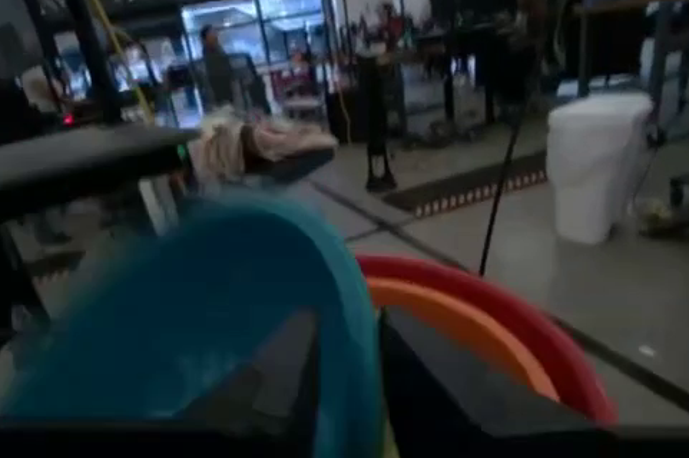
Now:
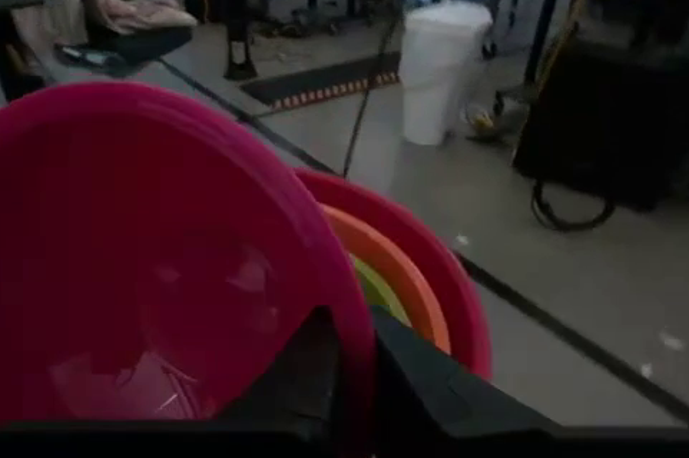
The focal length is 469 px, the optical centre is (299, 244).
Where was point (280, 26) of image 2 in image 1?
[418, 139]
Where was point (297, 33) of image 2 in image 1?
[436, 144]
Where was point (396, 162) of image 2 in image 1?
[551, 263]
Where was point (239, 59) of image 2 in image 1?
[379, 172]
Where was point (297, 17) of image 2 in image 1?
[435, 130]
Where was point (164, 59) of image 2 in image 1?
[311, 179]
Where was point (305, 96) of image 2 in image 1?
[447, 202]
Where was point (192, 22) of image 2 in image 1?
[333, 144]
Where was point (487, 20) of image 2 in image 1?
[646, 107]
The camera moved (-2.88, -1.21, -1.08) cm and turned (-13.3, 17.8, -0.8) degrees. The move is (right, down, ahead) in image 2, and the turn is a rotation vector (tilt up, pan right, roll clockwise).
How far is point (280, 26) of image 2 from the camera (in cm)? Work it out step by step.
In image 1: (418, 139)
Lens distortion: small
Without the rotation = (418, 139) rotated by (13.3, -17.8, 0.8) degrees = (275, 22)
Parallax in x = 275 − 280 = -5 px, too small to triangulate
Depth ≈ 346.2 cm
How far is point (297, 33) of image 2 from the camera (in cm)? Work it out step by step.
In image 1: (436, 144)
Lens distortion: small
Without the rotation = (436, 144) rotated by (13.3, -17.8, 0.8) degrees = (293, 29)
Parallax in x = 293 − 297 = -4 px, too small to triangulate
Depth ≈ 353.3 cm
